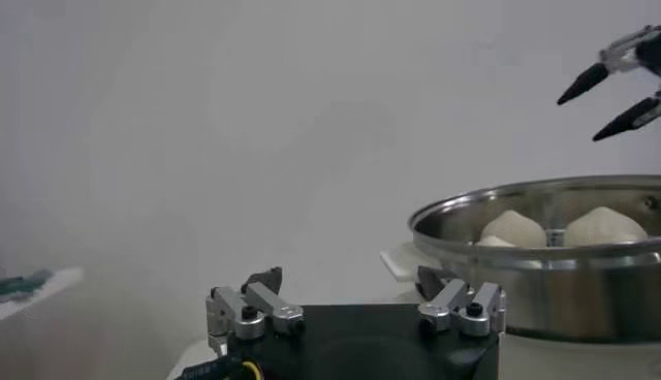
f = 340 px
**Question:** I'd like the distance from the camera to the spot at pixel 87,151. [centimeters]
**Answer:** 63.6

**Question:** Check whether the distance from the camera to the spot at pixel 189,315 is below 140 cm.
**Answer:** yep

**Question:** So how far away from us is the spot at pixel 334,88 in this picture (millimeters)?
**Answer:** 645

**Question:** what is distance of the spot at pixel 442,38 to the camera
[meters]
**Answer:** 0.645

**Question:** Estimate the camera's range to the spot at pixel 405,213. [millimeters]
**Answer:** 685

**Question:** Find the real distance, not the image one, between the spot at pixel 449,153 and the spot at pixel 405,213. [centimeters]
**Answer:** 14.8

